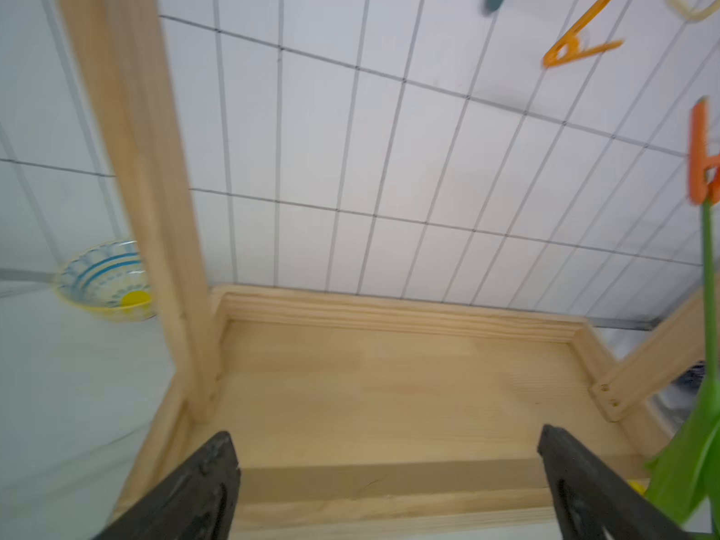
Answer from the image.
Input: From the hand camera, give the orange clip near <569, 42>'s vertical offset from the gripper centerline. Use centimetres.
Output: 13.9 centimetres up
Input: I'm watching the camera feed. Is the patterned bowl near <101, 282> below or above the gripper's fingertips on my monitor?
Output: Above
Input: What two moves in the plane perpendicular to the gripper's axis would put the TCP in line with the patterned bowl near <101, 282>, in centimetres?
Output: 32.1 centimetres to the left; 8.5 centimetres down
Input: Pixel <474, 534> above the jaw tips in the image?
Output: No
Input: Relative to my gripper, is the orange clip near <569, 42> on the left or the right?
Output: Right
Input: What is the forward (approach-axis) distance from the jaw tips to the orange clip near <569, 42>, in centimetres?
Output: 32.3 centimetres
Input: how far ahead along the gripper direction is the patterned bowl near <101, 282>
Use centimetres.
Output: 24.5 centimetres
